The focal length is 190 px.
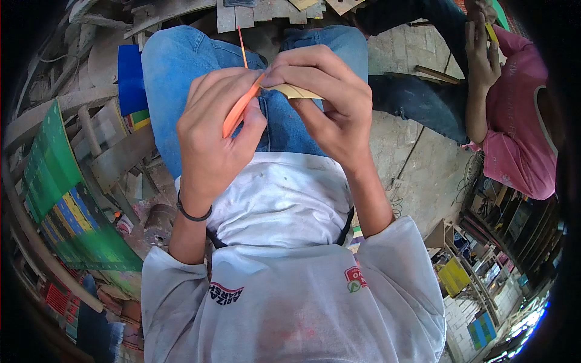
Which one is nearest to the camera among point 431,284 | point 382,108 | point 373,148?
point 431,284

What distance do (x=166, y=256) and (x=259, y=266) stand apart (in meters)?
0.151

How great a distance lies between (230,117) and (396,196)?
1.383 m

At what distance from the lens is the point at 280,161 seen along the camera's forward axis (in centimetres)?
28.3

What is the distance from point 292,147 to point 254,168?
0.068 meters

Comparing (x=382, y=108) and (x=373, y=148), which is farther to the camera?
(x=373, y=148)

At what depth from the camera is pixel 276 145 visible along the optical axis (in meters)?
0.279

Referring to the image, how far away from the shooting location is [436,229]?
1697mm

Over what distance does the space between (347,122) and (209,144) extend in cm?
10.5

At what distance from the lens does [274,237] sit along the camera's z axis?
276mm

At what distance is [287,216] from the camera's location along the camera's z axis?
0.282 meters

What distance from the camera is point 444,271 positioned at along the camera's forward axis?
1311mm

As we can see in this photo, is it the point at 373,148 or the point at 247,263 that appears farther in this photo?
the point at 373,148

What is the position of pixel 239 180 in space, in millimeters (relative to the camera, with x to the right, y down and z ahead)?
(-69, -8, 267)

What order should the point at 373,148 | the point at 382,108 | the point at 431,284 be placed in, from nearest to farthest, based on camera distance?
the point at 431,284 < the point at 382,108 < the point at 373,148

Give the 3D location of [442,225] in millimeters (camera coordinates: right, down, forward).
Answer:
(1820, 457, 1581)

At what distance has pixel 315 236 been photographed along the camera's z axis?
0.289 metres

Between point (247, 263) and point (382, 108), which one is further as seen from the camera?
point (382, 108)

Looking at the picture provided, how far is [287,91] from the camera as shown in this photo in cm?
11.2

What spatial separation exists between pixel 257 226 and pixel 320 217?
105 mm

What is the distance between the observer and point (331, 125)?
0.141 meters

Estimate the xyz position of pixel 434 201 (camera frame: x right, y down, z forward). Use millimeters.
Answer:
(1416, 145, 1372)

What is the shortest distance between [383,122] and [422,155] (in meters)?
0.474
